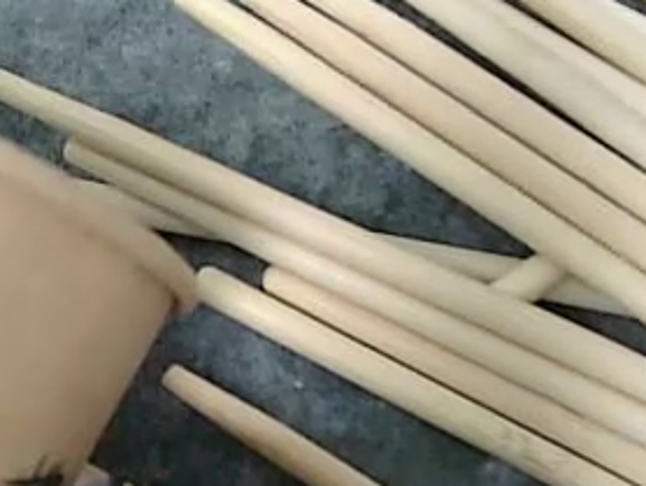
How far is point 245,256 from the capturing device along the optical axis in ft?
0.531

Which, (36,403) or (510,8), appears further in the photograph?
(510,8)

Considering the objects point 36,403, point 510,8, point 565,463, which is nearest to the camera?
point 36,403

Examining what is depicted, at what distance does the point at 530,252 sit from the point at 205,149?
52 mm

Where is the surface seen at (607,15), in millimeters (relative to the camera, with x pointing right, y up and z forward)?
(42, 33, 165)

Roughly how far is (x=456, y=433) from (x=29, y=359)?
0.066 m

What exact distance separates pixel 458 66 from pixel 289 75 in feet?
0.084

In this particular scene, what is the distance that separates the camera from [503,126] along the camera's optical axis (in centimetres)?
15.9

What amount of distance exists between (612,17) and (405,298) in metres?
0.053

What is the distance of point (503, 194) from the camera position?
0.154 m

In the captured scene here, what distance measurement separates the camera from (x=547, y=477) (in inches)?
5.76

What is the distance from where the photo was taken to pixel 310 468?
0.146 metres

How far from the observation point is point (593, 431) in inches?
5.79

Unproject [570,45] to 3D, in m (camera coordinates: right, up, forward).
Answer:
(0.036, 0.029, 0.165)

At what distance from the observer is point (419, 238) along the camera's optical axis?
0.535 ft

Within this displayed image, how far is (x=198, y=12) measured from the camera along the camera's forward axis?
172 millimetres

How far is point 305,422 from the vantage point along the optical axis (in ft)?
0.501

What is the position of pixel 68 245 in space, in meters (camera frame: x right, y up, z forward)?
(-0.026, 0.000, 0.108)

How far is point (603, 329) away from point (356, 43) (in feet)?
0.186

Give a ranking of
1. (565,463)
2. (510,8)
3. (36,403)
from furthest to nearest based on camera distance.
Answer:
(510,8) > (565,463) > (36,403)

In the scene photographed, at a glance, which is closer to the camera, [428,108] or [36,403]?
[36,403]

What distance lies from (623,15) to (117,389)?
0.095 m

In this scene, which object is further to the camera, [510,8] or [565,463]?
[510,8]
